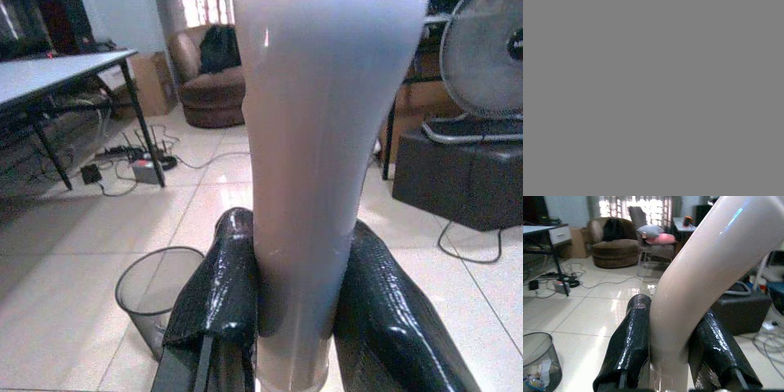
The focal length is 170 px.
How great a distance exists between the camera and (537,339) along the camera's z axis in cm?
85.7

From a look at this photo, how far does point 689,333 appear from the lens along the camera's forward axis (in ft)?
0.223

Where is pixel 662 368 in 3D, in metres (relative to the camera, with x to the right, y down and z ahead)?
(0.004, 0.036, 0.077)

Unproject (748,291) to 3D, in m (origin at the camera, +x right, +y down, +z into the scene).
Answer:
(0.627, -0.002, 1.096)

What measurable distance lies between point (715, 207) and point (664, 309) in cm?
5.4

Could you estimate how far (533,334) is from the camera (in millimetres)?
847

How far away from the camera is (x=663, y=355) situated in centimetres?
7.3

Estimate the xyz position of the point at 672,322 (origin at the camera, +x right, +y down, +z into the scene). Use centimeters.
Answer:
(0.7, 1.2, 6.5)

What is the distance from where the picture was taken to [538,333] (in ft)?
2.787

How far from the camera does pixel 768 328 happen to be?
47.90 inches

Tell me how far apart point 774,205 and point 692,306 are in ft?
0.216

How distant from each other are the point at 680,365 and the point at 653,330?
0.024 meters

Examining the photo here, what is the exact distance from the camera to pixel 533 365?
717 mm

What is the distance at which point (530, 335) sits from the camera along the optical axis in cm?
84.5

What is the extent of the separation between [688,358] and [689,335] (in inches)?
0.69

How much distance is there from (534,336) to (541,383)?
22.8 cm

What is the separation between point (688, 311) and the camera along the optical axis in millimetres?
62
